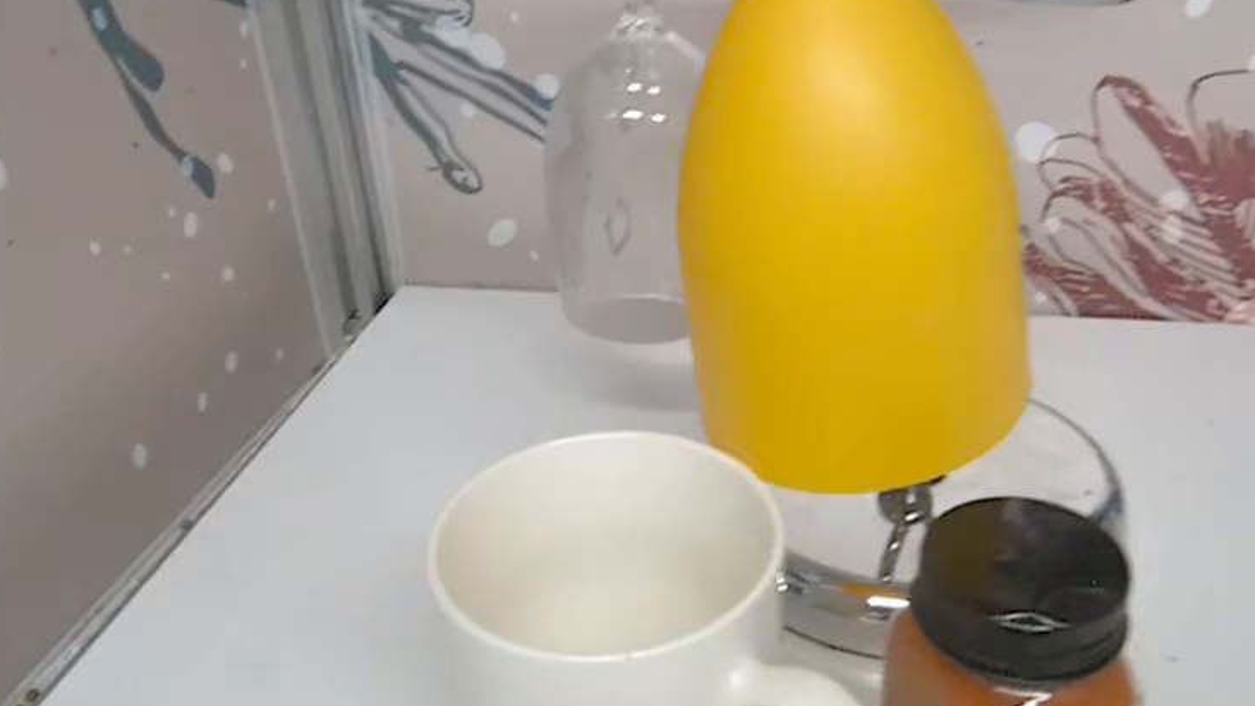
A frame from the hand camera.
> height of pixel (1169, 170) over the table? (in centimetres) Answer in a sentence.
Its height is 5.0 centimetres.
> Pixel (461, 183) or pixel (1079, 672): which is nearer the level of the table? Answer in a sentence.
It's pixel (461, 183).
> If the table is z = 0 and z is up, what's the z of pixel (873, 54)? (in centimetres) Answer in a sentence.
It's 19.1 centimetres up.
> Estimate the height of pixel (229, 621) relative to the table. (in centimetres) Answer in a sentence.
It's 0.0 centimetres up.
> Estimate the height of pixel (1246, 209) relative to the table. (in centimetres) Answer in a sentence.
It's 3.4 centimetres up.
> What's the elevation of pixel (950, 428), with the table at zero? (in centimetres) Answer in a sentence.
Its height is 11.6 centimetres.
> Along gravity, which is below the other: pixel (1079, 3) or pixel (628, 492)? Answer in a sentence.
It's pixel (628, 492).
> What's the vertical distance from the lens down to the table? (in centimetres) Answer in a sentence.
It's 25.7 centimetres up.
